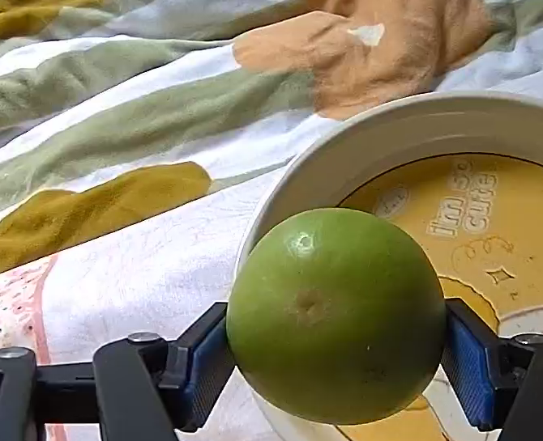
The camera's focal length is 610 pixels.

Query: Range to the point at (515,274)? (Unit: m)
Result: Approximately 0.249 m
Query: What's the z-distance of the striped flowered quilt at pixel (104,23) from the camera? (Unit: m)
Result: Approximately 0.715 m
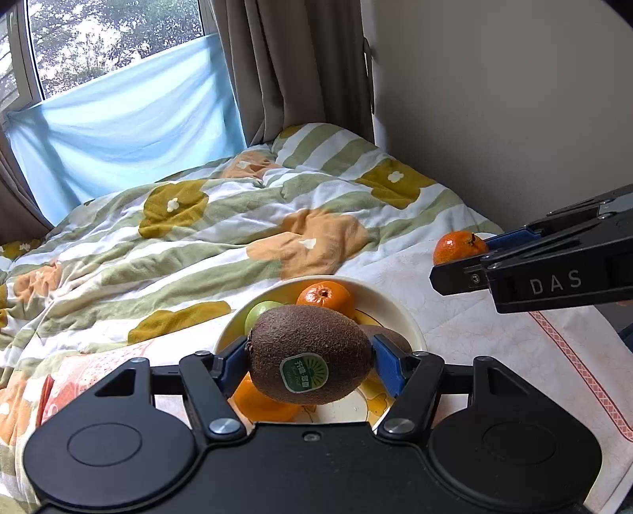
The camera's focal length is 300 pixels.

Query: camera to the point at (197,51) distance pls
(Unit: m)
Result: Approximately 0.966 m
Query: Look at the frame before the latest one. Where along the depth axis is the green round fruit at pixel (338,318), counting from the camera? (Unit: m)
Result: Approximately 0.117 m
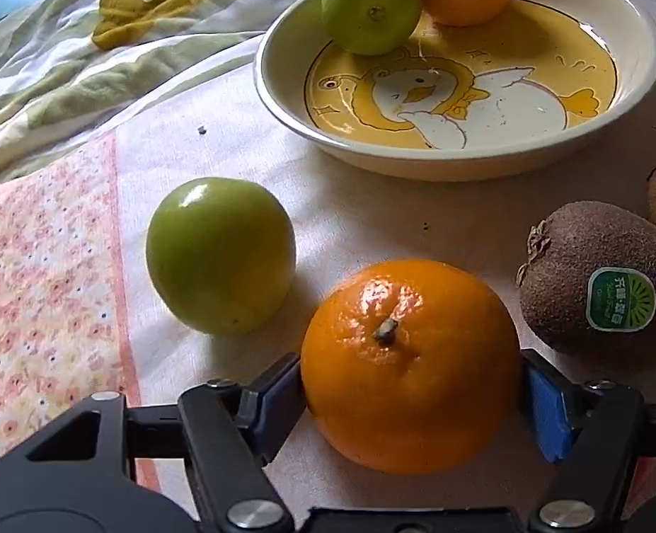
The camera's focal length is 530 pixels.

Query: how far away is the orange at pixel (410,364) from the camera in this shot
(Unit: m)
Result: Approximately 0.117 m
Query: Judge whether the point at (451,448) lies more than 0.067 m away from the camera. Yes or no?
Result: Yes
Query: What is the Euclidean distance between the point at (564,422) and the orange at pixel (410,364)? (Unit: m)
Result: Approximately 0.037 m
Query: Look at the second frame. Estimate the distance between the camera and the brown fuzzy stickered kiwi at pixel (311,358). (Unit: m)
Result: Approximately 0.119 m
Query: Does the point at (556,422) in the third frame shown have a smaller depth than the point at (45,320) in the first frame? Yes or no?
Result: Yes
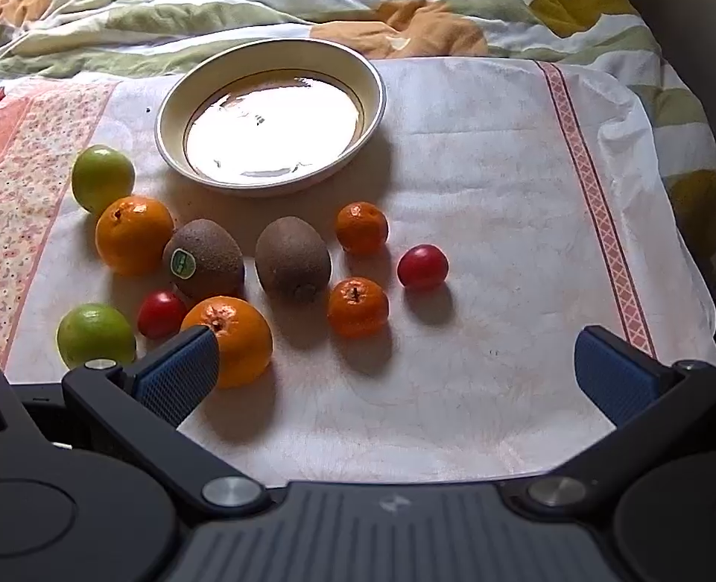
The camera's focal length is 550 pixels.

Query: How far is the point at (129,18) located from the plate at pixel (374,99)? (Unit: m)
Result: Approximately 0.722 m
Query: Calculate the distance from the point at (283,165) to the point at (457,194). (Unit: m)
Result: Approximately 0.142 m
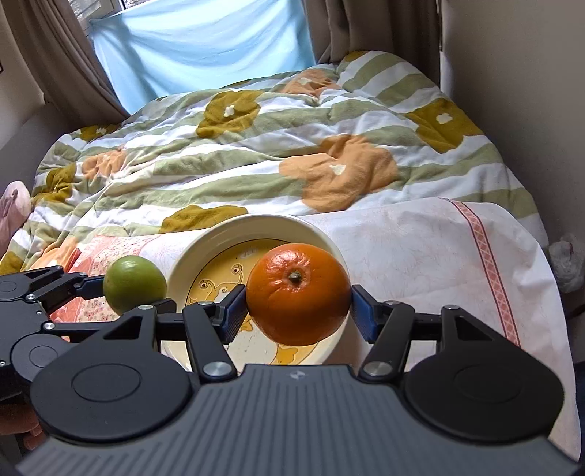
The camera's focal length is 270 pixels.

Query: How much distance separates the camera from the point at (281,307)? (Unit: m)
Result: Approximately 0.114 m
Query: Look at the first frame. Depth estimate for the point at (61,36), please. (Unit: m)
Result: Approximately 0.729 m
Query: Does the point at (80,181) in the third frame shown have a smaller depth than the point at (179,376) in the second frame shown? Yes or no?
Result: No
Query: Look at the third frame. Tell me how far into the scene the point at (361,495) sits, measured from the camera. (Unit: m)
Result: Approximately 0.153 m
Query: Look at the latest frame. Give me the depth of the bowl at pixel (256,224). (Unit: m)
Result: Approximately 0.315 m
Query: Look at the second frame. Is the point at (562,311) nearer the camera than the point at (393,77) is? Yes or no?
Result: Yes
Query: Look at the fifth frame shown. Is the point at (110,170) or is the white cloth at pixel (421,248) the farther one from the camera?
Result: The point at (110,170)
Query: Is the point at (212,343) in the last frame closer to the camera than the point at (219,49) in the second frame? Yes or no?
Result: Yes
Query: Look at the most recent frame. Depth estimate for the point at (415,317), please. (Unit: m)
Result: Approximately 0.087 m
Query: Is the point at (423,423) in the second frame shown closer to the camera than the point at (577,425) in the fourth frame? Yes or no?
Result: Yes
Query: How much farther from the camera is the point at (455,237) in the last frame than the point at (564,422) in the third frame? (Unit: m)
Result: 0.183 m
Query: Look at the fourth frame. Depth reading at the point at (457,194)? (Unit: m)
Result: Approximately 0.425 m
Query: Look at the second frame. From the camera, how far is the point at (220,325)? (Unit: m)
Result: Approximately 0.344 m
